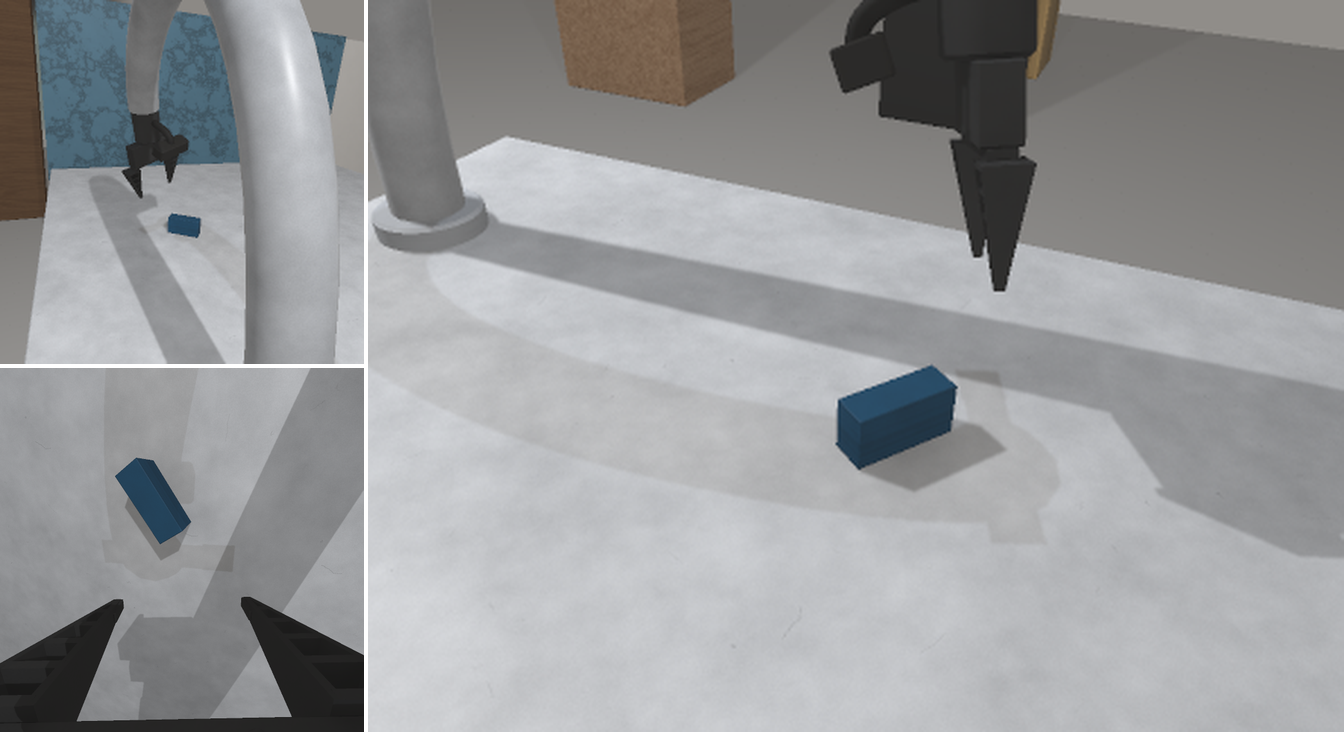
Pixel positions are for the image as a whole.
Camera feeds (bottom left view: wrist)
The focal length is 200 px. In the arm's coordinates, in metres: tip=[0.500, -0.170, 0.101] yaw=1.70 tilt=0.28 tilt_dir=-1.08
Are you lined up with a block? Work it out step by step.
Block: pixel (153, 499)
Where the gripper would land: (204, 548)
Offset right in the image ≈ -0.040 m
Offset up in the image ≈ 0.056 m
Image right, in the arm's axes = (cos(yaw), sin(yaw)) = (cos(1.70), sin(1.70)) = (-0.129, 0.992)
Image up, in the arm's axes = (-sin(yaw), cos(yaw)) = (-0.992, -0.129)
Move = offset right · image right + offset up · image up = -0.040 · (-0.129, 0.992) + 0.056 · (-0.992, -0.129) = (-0.050, -0.047) m
Target = tip + move = (0.500, -0.170) + (-0.050, -0.047) = (0.450, -0.217) m
Distance to move = √((-0.050)² + (-0.047)²) = 0.069 m
Lined up (within 0.02 m)? 0.069 ≥ 0.02, so no
